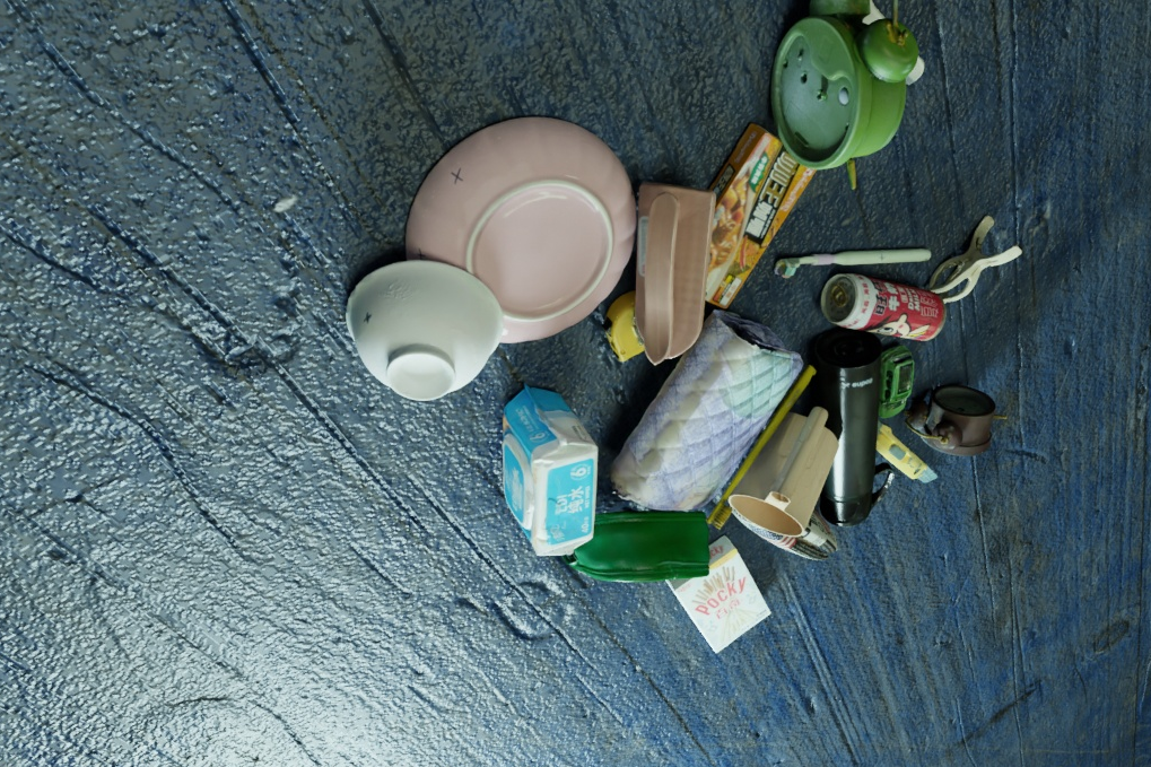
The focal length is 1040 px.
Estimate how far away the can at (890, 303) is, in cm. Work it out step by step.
Edge pixels: (820, 293), (944, 322)
True size parallel to the image plane ≈ 12.8 cm
Apparent size = √((944 − 820)² + (322 − 293)²) = 127 px
Distance from the camera = focal length × true size / apparent size = 1040 × 12.8 / 127 = 104.8 cm
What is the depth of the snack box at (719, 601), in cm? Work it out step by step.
Edge pixels: (710, 544), (763, 620)
True size parallel to the image plane ≈ 10.8 cm
Apparent size = √((763 − 710)² + (620 − 544)²) = 93 px
Distance from the camera = focal length × true size / apparent size = 1040 × 10.8 / 93 = 120.8 cm
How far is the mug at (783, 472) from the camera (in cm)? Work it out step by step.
Edge pixels: (823, 407), (744, 519)
True size parallel to the image plane ≈ 13.9 cm
Apparent size = √((823 − 744)² + (519 − 407)²) = 137 px
Distance from the camera = focal length × true size / apparent size = 1040 × 13.9 / 137 = 105.5 cm
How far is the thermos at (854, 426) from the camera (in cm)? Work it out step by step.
Edge pixels: (844, 328), (857, 524)
True size parallel to the image plane ≈ 21.4 cm
Apparent size = √((857 − 844)² + (524 − 328)²) = 196 px
Distance from the camera = focal length × true size / apparent size = 1040 × 21.4 / 196 = 113.6 cm
